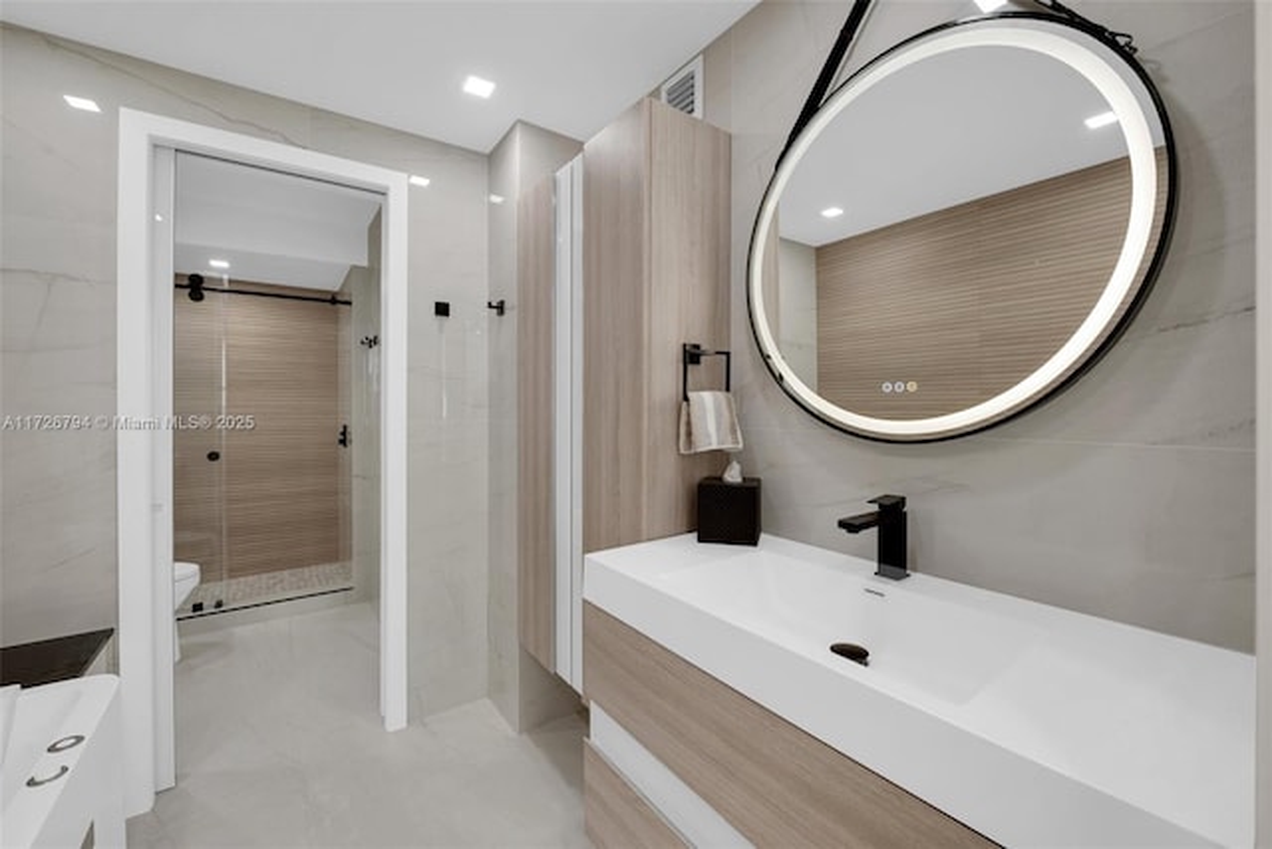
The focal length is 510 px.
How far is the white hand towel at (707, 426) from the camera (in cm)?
141.8
